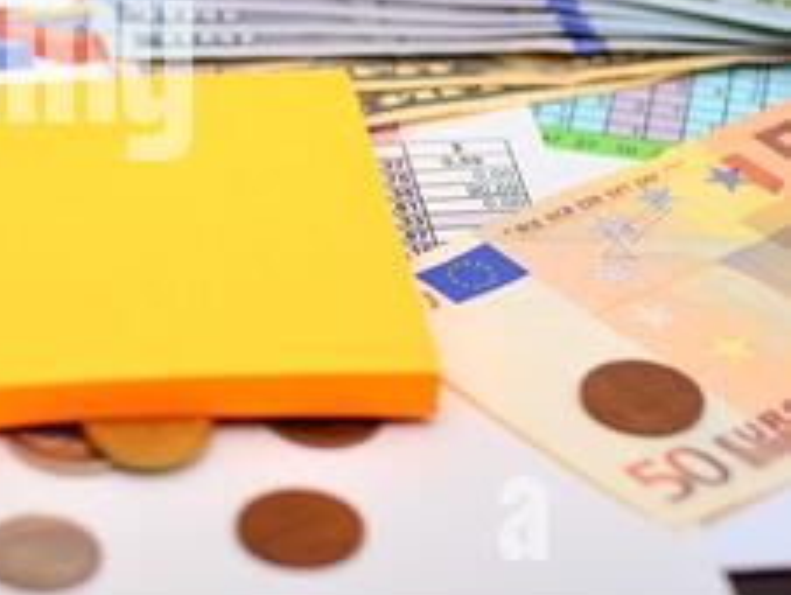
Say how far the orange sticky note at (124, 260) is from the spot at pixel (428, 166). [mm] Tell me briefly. I get 61 mm.
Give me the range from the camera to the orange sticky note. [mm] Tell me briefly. 491 mm or so.
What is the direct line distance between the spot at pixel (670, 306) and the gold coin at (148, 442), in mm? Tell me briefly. Roughly 82 mm in a straight line.
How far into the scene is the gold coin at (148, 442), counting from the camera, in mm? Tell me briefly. Roughly 467 mm.
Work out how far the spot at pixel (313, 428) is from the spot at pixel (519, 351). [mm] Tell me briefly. Estimated: 34 mm.
